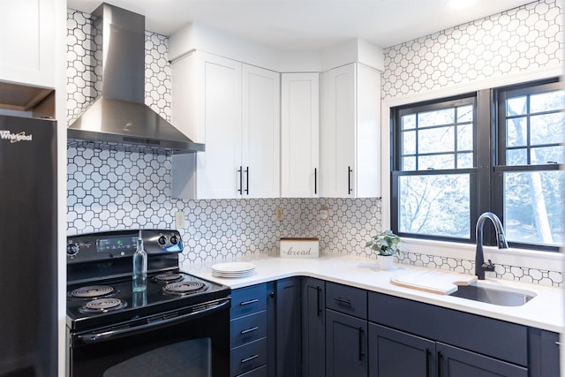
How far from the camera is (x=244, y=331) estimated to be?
7.05 feet

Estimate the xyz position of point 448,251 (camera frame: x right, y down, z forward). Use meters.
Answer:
(1.11, 0.42, 2.40)

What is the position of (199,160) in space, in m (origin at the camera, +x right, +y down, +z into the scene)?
(-0.54, -0.18, 2.32)

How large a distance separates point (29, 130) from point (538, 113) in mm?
2623

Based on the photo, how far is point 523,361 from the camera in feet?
4.99

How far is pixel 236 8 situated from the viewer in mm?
2139

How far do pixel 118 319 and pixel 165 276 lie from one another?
0.59 metres

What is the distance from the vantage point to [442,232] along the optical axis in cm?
252

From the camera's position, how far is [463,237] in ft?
7.91

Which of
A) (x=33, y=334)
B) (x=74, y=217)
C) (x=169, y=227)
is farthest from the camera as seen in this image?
(x=169, y=227)

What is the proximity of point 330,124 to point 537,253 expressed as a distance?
1.55 meters

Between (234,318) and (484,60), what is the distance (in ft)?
7.26

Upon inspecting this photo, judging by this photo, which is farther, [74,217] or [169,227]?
[169,227]

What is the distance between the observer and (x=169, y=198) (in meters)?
2.49

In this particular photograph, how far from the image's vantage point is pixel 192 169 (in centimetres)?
231

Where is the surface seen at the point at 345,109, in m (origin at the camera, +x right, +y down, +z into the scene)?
(0.47, -0.58, 2.65)

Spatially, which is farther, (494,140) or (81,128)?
(494,140)

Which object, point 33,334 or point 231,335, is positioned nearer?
point 33,334

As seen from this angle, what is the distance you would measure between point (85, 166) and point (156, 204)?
0.50m

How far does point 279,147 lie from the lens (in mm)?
2814

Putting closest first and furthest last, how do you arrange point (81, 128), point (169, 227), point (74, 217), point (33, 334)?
point (33, 334) → point (81, 128) → point (74, 217) → point (169, 227)

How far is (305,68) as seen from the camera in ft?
9.23

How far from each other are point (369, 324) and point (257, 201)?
1.36 metres
